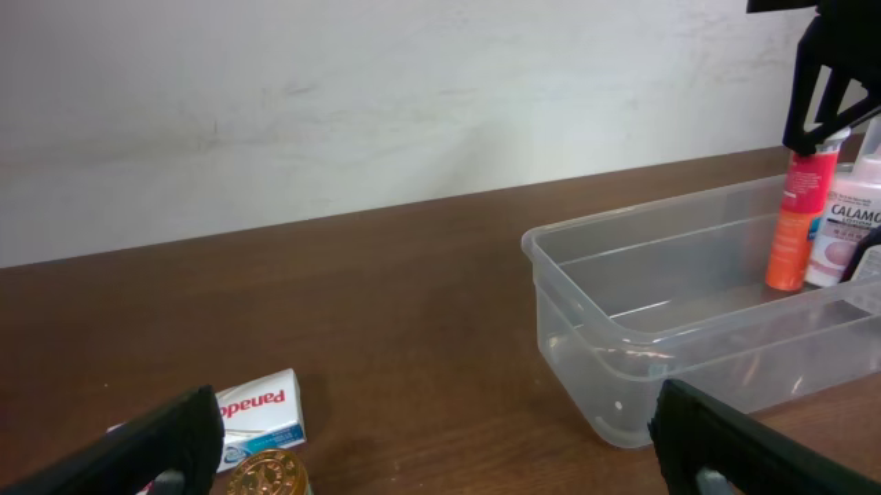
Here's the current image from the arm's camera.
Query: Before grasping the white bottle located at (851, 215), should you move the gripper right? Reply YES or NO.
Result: YES
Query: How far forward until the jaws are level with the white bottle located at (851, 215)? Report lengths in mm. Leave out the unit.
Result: 254
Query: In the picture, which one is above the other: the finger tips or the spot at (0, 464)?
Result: the finger tips
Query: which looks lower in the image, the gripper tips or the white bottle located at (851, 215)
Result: the gripper tips
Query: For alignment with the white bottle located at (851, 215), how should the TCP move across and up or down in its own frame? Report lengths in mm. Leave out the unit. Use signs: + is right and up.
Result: 323, -57
